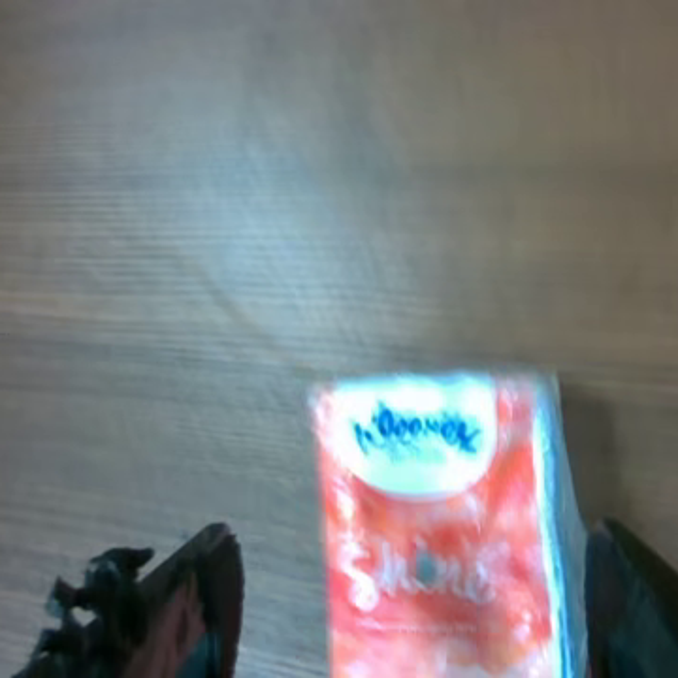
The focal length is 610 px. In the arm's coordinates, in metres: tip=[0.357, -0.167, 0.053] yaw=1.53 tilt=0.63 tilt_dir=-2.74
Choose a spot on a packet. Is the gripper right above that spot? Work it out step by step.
Packet: pixel (451, 516)
Where the gripper would land: (459, 518)
Error right in the image: about -0.002 m
Error up in the image: about 0.001 m
Image right, in the arm's axes = (cos(yaw), sin(yaw)) = (cos(1.53), sin(1.53)) = (0.041, 0.999)
Image up, in the arm's axes = (-sin(yaw), cos(yaw)) = (-0.999, 0.041)
Move = error right * image right + error up * image up = -0.002 * (0.041, 0.999) + 0.001 * (-0.999, 0.041) = (-0.001, -0.002) m
New position = tip + move = (0.357, -0.167) + (-0.001, -0.002) = (0.356, -0.169) m
Length of the move = sqrt((-0.001)^2 + (-0.002)^2) = 0.002 m
Lined up (within 0.02 m)? 0.002 < 0.02, so yes
